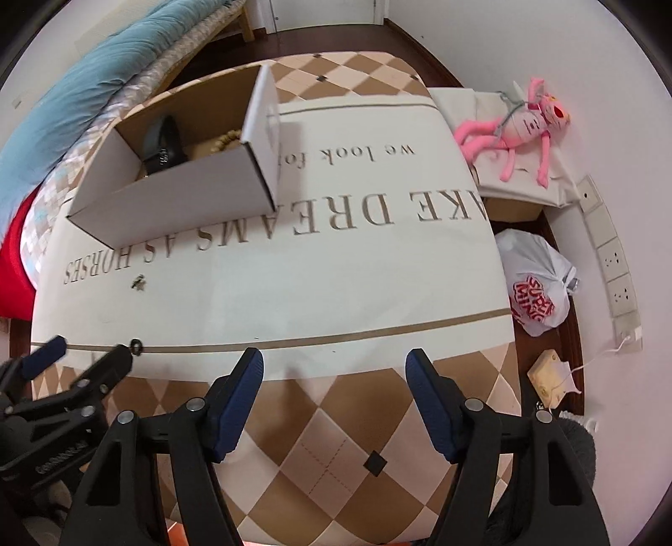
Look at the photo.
Operator: Camera distance of the black watch located at (162,145)? Measure in m. Leave out the unit.
Robot: 0.165
Operator: Q: distance between the cream cloth located at (336,269) and the white cardboard box located at (177,202)? Measure in m. Leave out the unit.
Robot: 0.121
Operator: Between the cream cloth located at (336,269) and the plastic bag located at (538,286), how much farther out is the latter? Measure in m. Leave out the unit.
Robot: 0.261
Operator: Taking the point at (373,177) as the reference, how far behind it is the pink plush toy located at (521,126) in depth? Measure in m. Leave out the unit.
Robot: 0.252
Operator: i need the depth for the point at (193,380)
Measure in m. Leave out the unit.
Robot: 0.150
